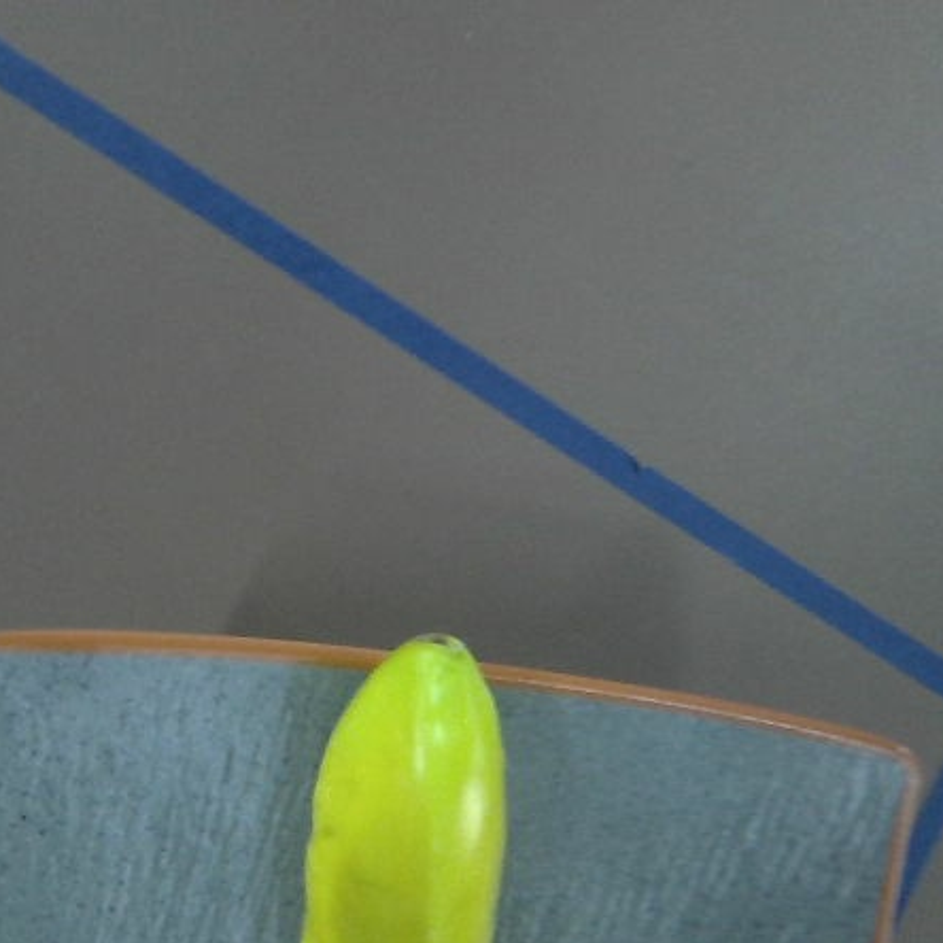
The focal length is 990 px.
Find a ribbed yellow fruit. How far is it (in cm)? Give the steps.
Location: (410, 797)
Edges: (312, 824), (503, 834)
Apparent size = √((503 - 312)² + (834 - 824)²) = 191 px
Physical size ≈ 3.6 cm
Depth = focal length × physical size / apparent size = 990 × 3.6 / 191 = 18.7 cm
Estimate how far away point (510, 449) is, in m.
0.268
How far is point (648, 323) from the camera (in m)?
0.275
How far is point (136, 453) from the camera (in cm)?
25.0
